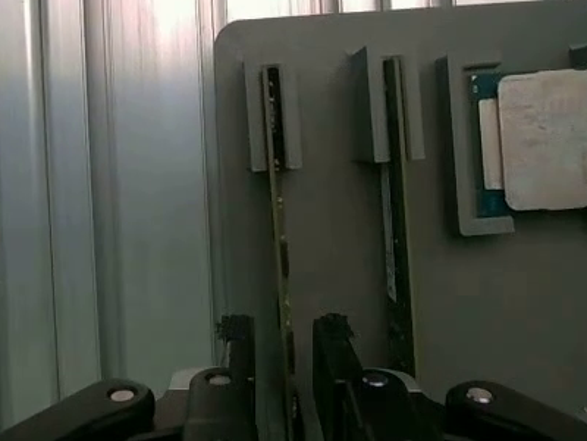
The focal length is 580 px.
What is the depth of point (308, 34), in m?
0.193
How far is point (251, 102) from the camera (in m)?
0.172
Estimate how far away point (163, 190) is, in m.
0.198
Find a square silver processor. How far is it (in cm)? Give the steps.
Position in the image: (565, 119)
Edge pixels: (553, 70), (562, 210)
Size in the image = √((562 - 553)² + (210 - 70)²) = 140 px
Actual size ≈ 4.4 cm
Distance = focal length · actual size / size in the image = 580 · 4.4 / 140 = 18.2 cm
